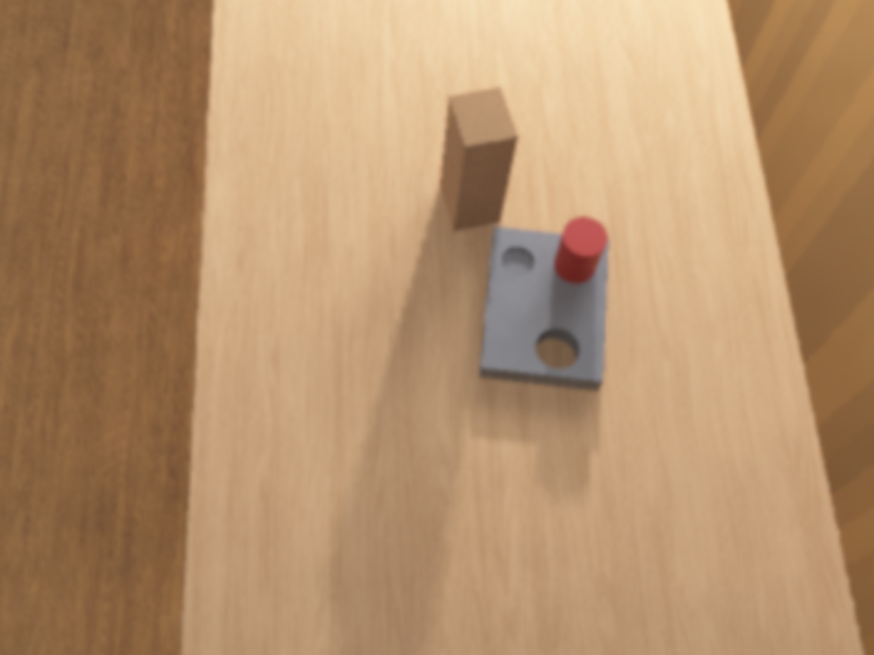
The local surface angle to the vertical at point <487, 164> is 0 degrees.
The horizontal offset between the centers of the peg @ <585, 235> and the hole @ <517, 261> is 57 millimetres.
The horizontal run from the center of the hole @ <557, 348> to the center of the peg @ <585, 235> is 94 millimetres.
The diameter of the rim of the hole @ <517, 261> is 34 millimetres.
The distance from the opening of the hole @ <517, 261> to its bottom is 7 millimetres.
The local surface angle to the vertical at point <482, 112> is 90 degrees.
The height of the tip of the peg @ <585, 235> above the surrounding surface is 59 millimetres.
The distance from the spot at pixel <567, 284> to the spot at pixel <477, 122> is 190 millimetres.
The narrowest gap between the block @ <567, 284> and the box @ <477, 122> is 16 millimetres.
